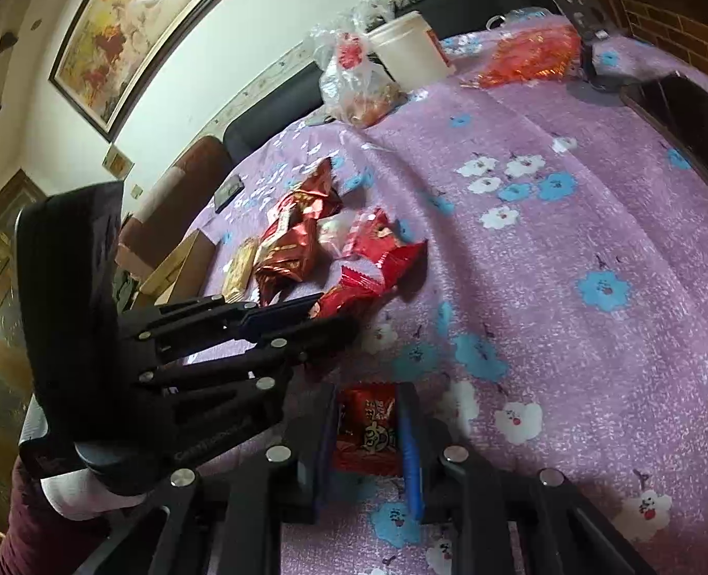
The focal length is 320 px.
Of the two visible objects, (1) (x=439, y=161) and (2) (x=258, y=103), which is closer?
(1) (x=439, y=161)

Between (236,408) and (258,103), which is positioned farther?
(258,103)

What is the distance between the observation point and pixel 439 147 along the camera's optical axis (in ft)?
0.80

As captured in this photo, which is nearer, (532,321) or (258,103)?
(532,321)

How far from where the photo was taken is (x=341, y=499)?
116 millimetres

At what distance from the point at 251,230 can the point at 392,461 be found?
1.125 ft

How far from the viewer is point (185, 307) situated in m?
0.17

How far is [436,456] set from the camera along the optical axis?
0.07m

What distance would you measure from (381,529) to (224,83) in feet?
6.86

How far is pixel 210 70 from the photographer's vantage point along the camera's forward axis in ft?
4.68

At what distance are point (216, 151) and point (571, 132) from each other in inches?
79.82

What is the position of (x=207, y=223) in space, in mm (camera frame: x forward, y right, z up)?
(572, -287, 129)

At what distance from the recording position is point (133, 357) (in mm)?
113

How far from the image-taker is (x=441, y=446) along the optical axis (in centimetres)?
7.7

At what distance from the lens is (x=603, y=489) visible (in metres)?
0.06

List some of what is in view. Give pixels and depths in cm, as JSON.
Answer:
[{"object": "small red candy packet", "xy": [369, 428], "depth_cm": 10.6}]

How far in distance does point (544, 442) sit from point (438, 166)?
20.3cm

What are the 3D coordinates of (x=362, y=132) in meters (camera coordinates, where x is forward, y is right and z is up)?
(0.354, 0.009, 0.189)
